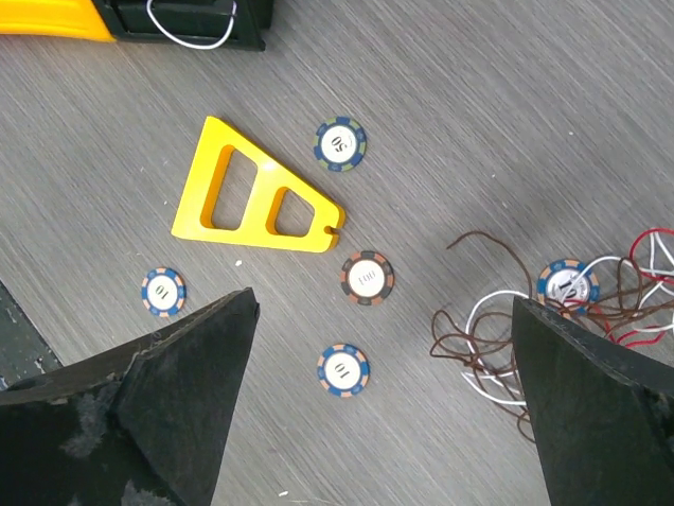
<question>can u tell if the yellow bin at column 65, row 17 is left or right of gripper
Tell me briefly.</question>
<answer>Left, as far as I can tell.</answer>
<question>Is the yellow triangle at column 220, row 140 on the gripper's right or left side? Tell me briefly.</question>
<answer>The yellow triangle? left.</answer>
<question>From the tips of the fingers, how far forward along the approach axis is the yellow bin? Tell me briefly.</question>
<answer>261 mm forward.</answer>
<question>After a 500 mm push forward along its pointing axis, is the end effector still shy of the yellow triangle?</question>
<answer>no</answer>
